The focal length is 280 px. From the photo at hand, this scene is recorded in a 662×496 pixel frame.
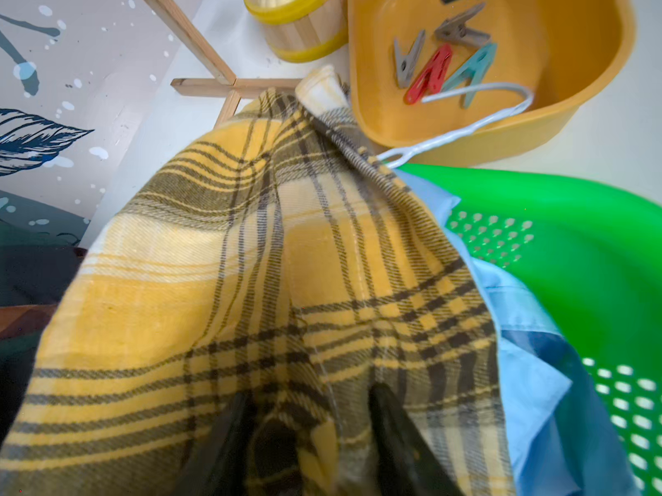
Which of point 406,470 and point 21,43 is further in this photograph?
point 21,43

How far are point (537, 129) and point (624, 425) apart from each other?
15.6cm

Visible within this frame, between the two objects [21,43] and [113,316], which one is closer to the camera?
[113,316]

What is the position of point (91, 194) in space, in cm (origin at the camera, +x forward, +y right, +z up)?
(47.0, -44.1, 9.1)

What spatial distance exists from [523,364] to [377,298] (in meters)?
0.111

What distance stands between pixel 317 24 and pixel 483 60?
0.577ft

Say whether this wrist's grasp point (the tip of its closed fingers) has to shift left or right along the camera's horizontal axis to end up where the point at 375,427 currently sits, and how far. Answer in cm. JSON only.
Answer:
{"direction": "right", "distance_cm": 2.1}

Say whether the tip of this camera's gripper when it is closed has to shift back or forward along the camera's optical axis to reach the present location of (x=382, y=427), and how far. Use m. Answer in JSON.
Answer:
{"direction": "back", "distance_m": 0.018}

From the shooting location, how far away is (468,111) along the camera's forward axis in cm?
25.4

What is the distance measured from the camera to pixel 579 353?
0.168 meters

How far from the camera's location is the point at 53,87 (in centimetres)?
39.5

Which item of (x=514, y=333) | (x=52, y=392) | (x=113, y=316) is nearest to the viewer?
(x=52, y=392)

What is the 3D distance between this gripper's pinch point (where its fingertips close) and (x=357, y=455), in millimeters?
28

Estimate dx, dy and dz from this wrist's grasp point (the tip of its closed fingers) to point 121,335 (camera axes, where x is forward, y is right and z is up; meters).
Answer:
(0.009, -0.075, 0.016)

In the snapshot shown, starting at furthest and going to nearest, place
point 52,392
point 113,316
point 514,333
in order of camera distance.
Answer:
point 514,333
point 113,316
point 52,392

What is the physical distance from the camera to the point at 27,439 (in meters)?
0.079

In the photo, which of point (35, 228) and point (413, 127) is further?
point (35, 228)

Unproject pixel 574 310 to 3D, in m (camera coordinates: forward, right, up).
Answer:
(0.169, 0.134, -0.033)

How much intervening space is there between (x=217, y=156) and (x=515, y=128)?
0.188m

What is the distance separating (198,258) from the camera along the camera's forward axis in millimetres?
135

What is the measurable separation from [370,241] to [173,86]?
1.526ft

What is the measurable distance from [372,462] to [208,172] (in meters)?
0.150

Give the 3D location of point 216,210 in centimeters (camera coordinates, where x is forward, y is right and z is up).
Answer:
(15.1, -6.5, 2.0)

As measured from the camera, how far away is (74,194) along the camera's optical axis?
1.484ft

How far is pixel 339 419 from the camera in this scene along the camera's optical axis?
0.074 meters

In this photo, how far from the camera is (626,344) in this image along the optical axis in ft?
0.470

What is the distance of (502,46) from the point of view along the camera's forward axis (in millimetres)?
257
